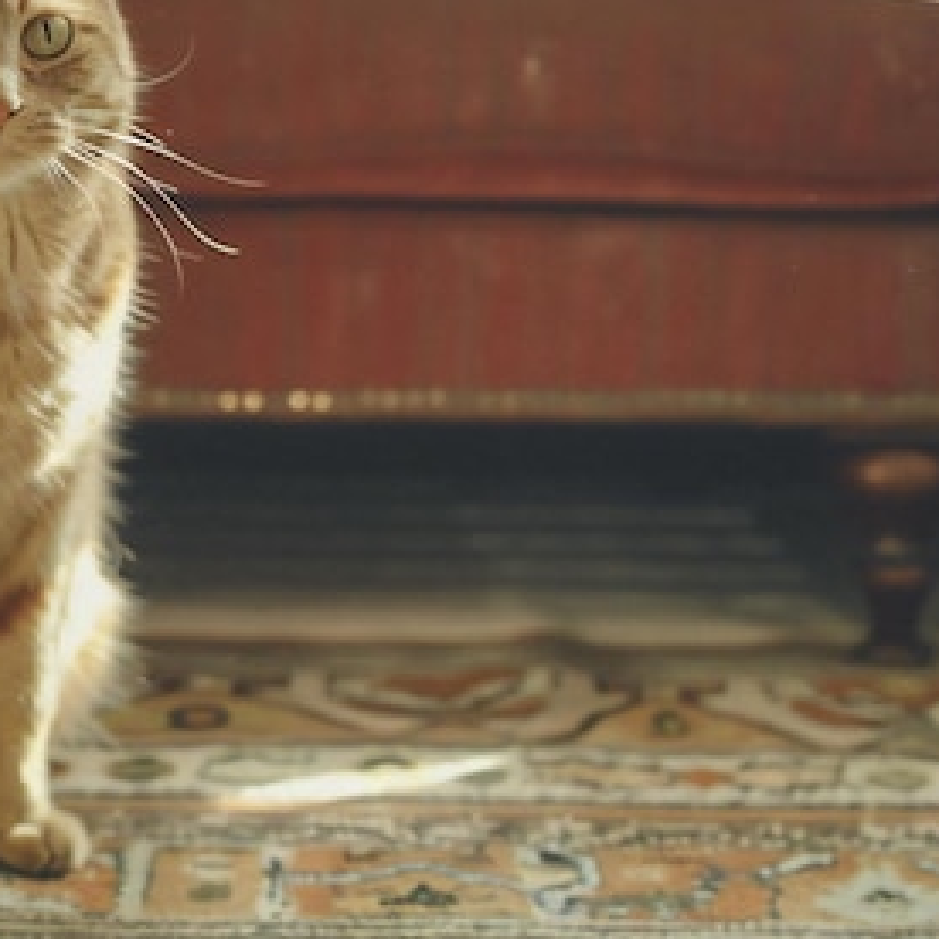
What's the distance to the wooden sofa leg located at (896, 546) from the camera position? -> 2.26 m
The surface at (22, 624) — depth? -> 1.92 m
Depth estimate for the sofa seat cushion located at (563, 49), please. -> 2.19 m
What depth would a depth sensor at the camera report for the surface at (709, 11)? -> 2.19 m
